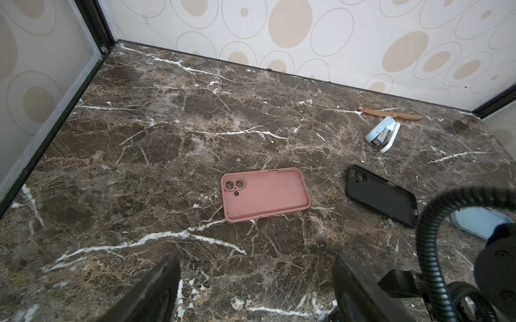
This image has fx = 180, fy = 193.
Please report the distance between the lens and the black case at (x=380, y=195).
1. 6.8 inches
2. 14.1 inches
2.

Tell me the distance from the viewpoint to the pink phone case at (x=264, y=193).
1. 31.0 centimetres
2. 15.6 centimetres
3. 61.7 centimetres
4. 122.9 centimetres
1.

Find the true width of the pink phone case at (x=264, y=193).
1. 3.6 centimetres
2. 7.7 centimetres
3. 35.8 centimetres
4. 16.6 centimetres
2.

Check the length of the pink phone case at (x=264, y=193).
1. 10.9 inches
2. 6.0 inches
2.

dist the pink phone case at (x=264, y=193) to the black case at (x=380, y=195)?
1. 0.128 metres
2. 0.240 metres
2.

